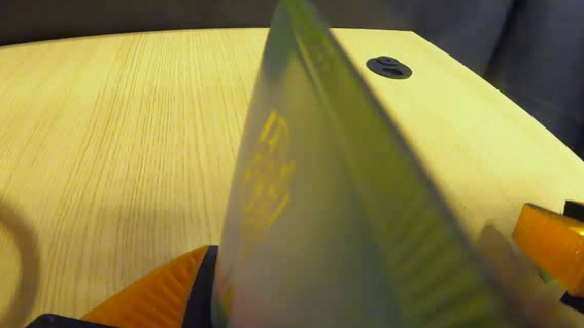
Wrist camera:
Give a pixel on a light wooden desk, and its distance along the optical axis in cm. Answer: <98, 144>, 21 centimeters
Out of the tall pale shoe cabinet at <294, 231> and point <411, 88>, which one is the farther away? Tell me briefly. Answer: The camera can't see the tall pale shoe cabinet from here.
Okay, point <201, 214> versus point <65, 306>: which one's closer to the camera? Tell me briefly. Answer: Point <65, 306> is closer to the camera.
